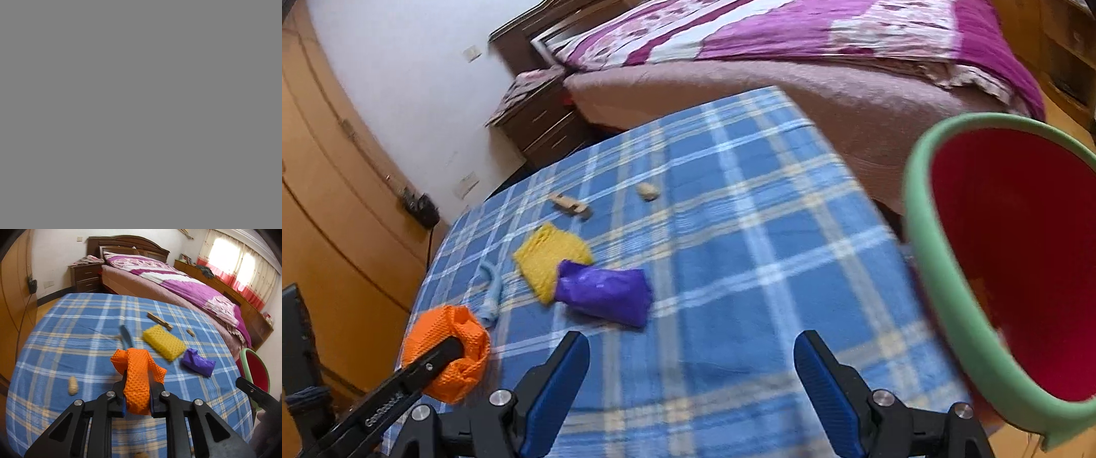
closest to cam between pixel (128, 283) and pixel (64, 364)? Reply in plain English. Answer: Out of pixel (128, 283) and pixel (64, 364), closest to the camera is pixel (64, 364).
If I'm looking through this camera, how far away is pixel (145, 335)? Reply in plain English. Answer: Pixel (145, 335) has a depth from the camera of 21.3 cm.
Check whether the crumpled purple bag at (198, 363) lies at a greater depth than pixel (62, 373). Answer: yes
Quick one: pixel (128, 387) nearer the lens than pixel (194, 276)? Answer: yes
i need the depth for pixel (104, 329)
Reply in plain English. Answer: In this image, the depth of pixel (104, 329) is roughly 21.6 cm.
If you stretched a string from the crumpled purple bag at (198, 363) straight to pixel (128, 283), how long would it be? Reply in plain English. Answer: The real-world distance between the crumpled purple bag at (198, 363) and pixel (128, 283) is approximately 107.8 cm.
